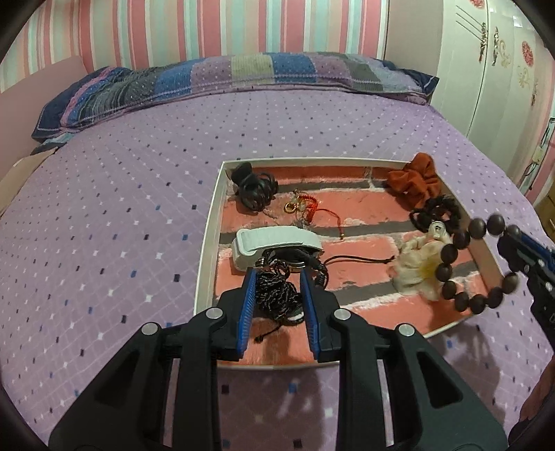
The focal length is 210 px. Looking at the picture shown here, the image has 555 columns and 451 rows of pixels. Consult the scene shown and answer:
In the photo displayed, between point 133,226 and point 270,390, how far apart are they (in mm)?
241

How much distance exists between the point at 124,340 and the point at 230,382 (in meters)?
0.106

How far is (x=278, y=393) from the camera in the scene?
0.407 feet

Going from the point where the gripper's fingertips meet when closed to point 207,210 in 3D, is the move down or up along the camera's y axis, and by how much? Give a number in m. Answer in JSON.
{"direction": "up", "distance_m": 0.048}

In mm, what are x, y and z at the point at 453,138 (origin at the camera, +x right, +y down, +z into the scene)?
(595, -278, 501)

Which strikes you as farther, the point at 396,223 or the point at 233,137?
the point at 233,137

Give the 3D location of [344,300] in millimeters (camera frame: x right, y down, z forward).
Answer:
(60, 71, 177)

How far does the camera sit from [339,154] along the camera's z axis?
34.8cm

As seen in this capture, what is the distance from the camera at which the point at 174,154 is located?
353 millimetres

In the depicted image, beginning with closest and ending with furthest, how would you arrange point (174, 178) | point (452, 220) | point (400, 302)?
point (400, 302)
point (452, 220)
point (174, 178)

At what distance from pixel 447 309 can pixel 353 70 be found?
0.960 metres

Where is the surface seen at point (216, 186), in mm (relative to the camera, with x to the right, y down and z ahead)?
(-69, -39, 235)

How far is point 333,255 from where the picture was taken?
21.0cm

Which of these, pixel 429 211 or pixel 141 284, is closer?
pixel 141 284

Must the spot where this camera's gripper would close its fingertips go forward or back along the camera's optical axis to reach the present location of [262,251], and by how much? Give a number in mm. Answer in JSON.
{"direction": "forward", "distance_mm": 48}

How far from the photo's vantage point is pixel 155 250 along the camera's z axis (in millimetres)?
210

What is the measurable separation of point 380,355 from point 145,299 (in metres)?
0.200

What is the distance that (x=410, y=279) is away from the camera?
0.178m

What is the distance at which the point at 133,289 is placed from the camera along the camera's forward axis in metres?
0.175

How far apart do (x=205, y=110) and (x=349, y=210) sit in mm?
516

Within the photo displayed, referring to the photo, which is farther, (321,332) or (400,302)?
(400,302)

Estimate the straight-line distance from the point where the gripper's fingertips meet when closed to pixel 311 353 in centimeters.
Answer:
7.8

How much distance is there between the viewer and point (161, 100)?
66.3 centimetres

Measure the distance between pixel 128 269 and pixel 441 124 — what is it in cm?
101.4

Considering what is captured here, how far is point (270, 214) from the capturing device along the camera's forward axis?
24.9 centimetres

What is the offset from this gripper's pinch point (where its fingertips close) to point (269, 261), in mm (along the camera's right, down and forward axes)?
(-7, 0, 54)

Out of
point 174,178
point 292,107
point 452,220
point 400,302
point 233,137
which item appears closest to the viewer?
point 400,302
